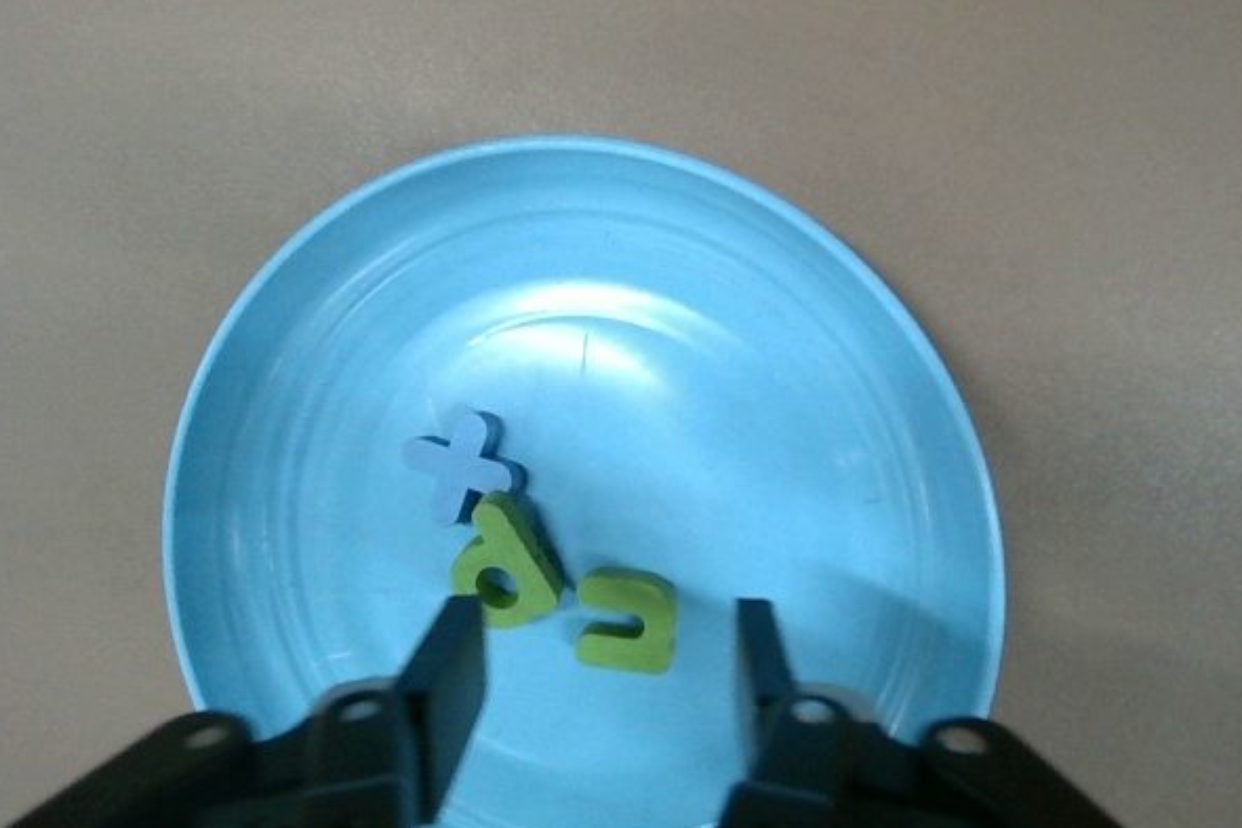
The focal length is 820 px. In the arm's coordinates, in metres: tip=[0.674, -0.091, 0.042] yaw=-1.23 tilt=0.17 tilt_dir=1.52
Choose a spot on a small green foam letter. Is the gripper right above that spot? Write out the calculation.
Small green foam letter: pixel (638, 645)
Going straight down, the gripper lands at: (636, 613)
Gap right in the image ≈ 0.000 m
Gap up in the image ≈ -0.008 m
Image right, in the arm's axes = (cos(yaw), sin(yaw)) = (cos(-1.23), sin(-1.23)) = (0.334, -0.942)
Image up, in the arm's axes = (-sin(yaw), cos(yaw)) = (0.942, 0.334)
Move = gap right × image right + gap up × image up = 0.000 × (0.334, -0.942) + (-0.008) × (0.942, 0.334) = (-0.008, -0.003) m
New position = tip + move = (0.674, -0.091) + (-0.008, -0.003) = (0.666, -0.094) m
Distance to move = √((-0.008)² + (-0.003)²) = 0.009 m
Lined up (within 0.02 m)? 0.009 < 0.02, so yes
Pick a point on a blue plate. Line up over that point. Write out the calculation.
Blue plate: pixel (731, 416)
Going straight down, the gripper lands at: (636, 613)
Gap right in the image ≈ 0.023 m
Gap up in the image ≈ 0.048 m
Image right, in the arm's axes = (cos(yaw), sin(yaw)) = (cos(-1.23), sin(-1.23)) = (0.334, -0.942)
Image up, in the arm's axes = (-sin(yaw), cos(yaw)) = (0.942, 0.334)
Move = gap right × image right + gap up × image up = 0.023 × (0.334, -0.942) + 0.048 × (0.942, 0.334) = (0.053, -0.006) m
New position = tip + move = (0.674, -0.091) + (0.053, -0.006) = (0.727, -0.097) m
Distance to move = √(0.053² + (-0.006)²) = 0.053 m
Already lined up (within 0.02 m)? 0.053 ≥ 0.02, so no
